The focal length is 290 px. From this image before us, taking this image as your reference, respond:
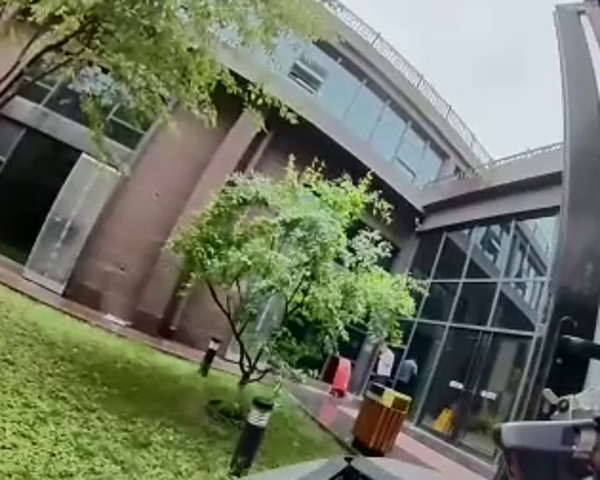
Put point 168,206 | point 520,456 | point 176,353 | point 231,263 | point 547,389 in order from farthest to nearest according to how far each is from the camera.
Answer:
point 168,206, point 176,353, point 231,263, point 547,389, point 520,456

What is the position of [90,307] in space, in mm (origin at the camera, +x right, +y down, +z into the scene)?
(-4037, 1041, 4935)

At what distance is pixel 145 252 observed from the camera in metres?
5.550

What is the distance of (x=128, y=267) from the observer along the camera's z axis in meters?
5.368

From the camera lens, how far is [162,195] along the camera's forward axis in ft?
19.388

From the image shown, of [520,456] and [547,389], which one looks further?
[547,389]

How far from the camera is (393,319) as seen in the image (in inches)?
100.78

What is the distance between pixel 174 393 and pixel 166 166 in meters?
4.895

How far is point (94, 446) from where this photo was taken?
1.168 metres

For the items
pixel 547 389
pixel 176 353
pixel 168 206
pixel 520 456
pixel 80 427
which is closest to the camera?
pixel 520 456

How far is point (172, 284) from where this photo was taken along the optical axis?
5.424m

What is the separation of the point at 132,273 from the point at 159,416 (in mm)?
4136

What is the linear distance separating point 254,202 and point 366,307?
1.499 meters

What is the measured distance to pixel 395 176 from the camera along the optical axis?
7.256 m

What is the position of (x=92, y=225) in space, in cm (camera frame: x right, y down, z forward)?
(-401.5, -47.7, 527.6)

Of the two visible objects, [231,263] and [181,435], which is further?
[231,263]

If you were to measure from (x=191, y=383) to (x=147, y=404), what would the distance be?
1.050 m

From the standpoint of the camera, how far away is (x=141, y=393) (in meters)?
2.183

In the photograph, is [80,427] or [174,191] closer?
[80,427]

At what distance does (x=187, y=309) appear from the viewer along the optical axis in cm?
542.4

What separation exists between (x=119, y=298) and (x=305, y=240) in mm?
4522

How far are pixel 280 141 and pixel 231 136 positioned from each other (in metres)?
1.194

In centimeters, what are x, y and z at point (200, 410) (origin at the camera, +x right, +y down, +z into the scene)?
(-97.5, 151.2, 231.5)
